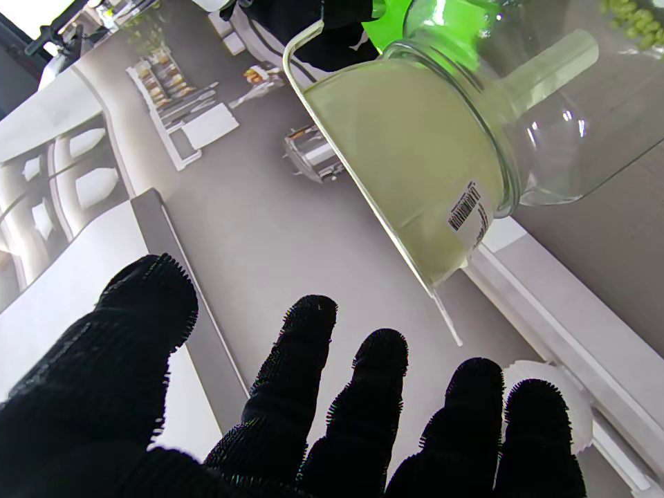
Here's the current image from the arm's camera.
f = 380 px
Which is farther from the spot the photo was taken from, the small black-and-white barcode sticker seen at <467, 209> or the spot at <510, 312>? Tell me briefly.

the spot at <510, 312>

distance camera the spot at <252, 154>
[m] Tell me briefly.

Somewhere near 0.646m.

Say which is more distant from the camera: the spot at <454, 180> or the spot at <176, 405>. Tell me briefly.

That would be the spot at <176, 405>.

